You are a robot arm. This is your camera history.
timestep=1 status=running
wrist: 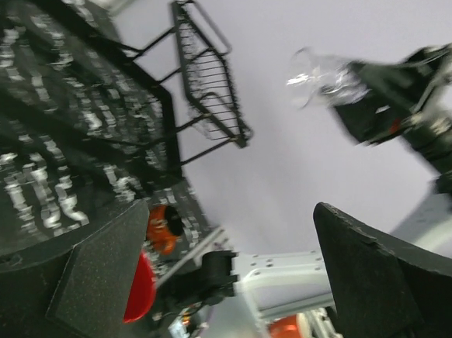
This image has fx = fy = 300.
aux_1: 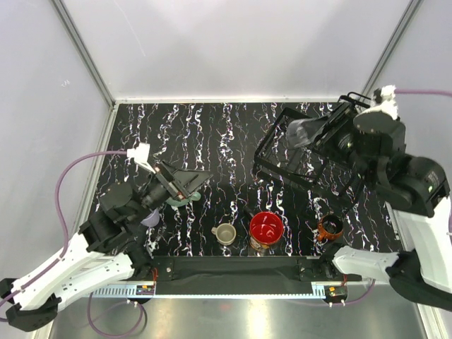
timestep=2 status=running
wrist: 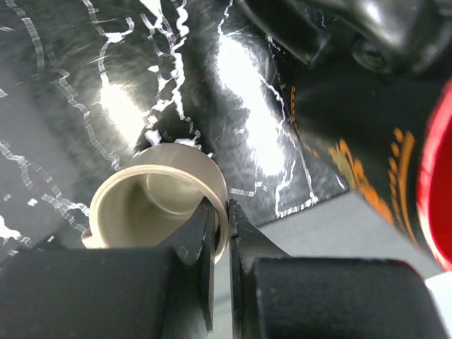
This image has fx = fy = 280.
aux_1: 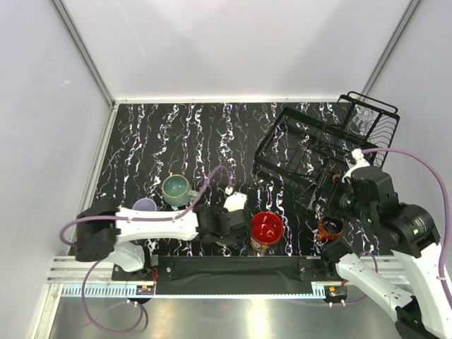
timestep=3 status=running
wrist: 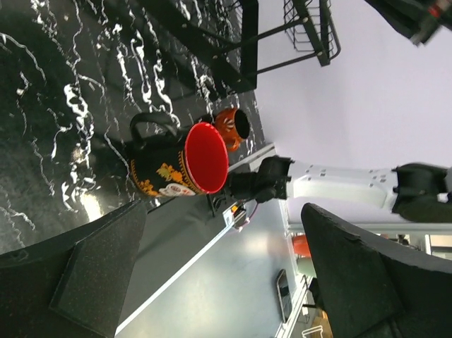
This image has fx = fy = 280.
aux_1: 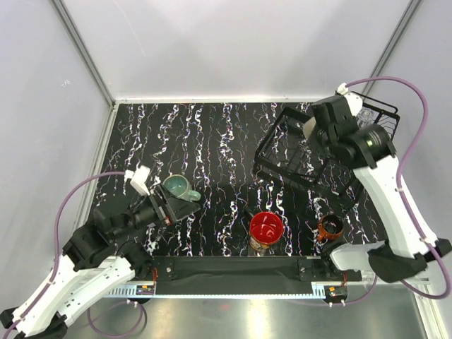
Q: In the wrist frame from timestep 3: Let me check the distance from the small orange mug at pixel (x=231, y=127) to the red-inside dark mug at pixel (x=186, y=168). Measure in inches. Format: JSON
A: {"estimate_in": 9.8}
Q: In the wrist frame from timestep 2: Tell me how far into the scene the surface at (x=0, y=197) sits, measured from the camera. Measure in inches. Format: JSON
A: {"estimate_in": 7.0}
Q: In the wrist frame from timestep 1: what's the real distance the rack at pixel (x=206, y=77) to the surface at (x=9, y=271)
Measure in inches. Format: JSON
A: {"estimate_in": 32.5}
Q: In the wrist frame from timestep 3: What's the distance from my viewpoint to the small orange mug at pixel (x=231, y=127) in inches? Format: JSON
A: {"estimate_in": 23.0}
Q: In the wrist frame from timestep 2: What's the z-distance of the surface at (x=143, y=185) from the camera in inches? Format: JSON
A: {"estimate_in": 6.8}
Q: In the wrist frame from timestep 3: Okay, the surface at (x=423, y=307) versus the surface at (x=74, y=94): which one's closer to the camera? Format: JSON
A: {"estimate": "surface at (x=423, y=307)"}
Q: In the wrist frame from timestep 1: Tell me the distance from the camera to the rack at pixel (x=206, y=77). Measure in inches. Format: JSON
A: {"estimate_in": 33.2}
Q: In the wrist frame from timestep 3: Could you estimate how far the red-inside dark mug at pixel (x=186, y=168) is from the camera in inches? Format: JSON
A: {"estimate_in": 14.2}
